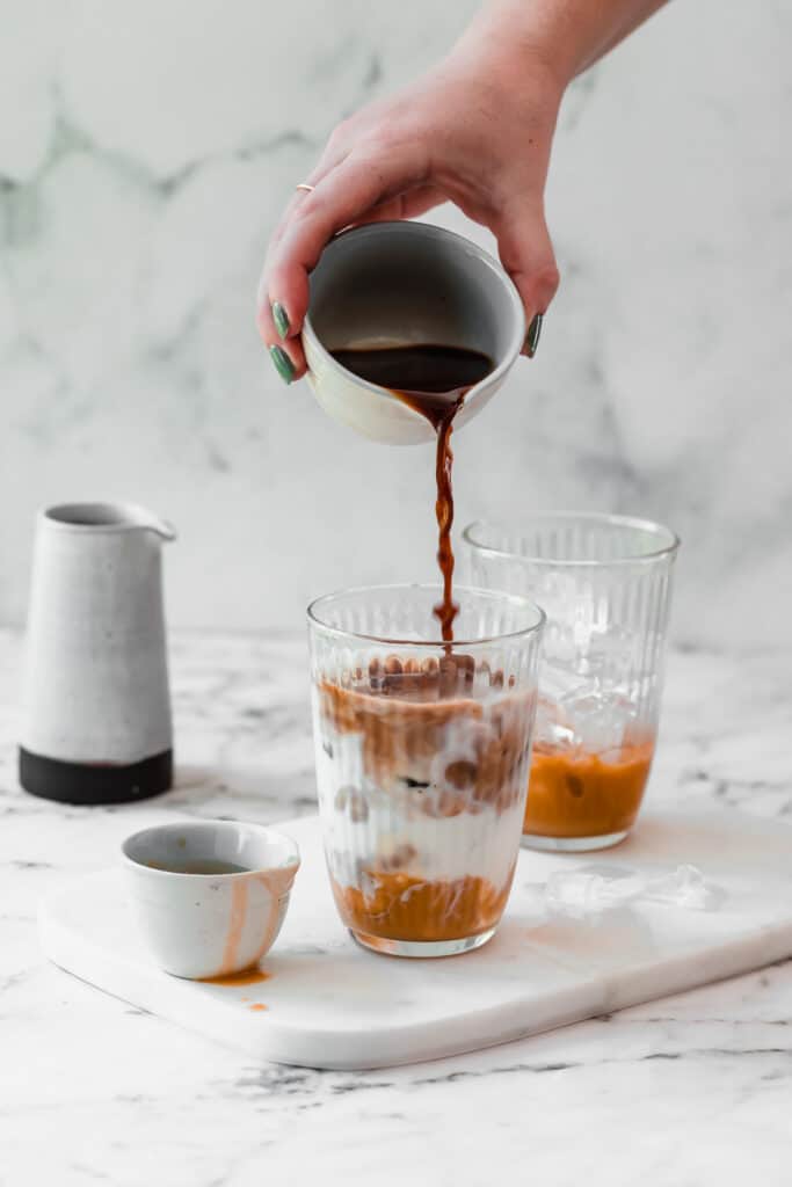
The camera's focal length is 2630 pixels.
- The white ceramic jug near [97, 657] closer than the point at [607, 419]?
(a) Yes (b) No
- a
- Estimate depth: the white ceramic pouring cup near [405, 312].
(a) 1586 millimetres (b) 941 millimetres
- b
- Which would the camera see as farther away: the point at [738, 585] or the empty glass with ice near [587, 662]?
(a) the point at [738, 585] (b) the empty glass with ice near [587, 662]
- a
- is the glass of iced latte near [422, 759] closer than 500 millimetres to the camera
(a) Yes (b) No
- b
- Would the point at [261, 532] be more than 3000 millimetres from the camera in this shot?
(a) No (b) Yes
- a
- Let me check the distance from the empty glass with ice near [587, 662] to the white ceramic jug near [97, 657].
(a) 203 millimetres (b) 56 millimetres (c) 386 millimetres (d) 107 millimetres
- a
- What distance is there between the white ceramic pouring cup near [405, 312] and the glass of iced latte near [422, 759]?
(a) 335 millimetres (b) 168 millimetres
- b
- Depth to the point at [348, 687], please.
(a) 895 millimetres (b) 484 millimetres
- a
